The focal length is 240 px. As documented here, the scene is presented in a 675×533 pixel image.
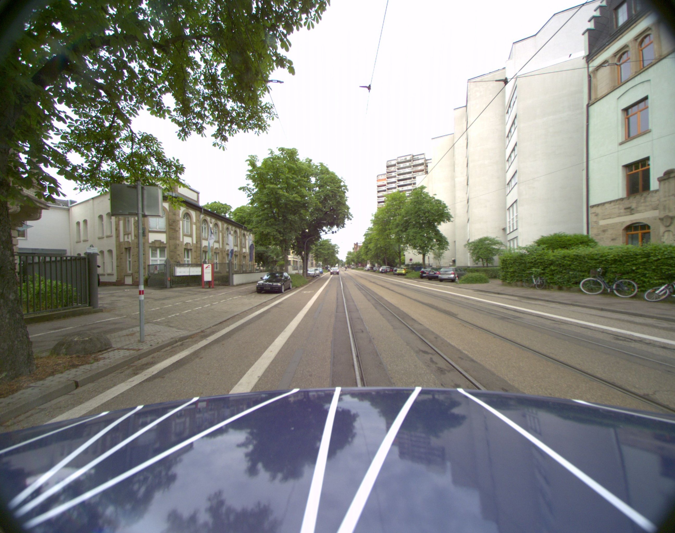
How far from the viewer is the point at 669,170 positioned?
1237 cm

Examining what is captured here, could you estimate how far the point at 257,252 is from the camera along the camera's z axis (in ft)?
154

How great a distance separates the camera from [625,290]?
30.7 feet

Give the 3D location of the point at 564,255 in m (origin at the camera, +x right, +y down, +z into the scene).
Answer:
(11.49, -0.69, 12.08)

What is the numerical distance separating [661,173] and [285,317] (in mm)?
20850

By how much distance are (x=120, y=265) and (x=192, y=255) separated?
18.8ft

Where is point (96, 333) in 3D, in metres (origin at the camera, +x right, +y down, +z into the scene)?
(-6.44, 1.72, 6.30)

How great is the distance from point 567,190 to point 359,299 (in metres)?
23.5

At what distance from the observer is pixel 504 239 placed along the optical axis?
29.5 m

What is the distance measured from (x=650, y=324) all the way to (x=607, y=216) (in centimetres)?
1333

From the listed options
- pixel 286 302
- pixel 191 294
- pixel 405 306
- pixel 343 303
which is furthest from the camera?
pixel 191 294

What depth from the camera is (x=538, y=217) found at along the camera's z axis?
22274 mm

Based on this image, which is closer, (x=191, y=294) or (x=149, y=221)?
(x=149, y=221)

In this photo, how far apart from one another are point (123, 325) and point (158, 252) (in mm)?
16806

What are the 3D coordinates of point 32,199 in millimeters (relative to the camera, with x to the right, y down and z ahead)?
(-4910, -1119, 3806)

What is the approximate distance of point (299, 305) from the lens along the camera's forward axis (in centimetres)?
1073

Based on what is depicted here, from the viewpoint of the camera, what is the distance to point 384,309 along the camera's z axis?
353 inches

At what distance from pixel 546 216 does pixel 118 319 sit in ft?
101

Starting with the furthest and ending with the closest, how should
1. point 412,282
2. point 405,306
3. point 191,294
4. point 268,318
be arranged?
1. point 412,282
2. point 191,294
3. point 405,306
4. point 268,318

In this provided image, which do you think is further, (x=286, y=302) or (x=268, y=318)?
(x=286, y=302)

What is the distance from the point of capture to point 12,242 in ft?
36.9

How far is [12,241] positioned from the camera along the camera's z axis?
443 inches

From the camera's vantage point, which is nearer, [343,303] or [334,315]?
[334,315]
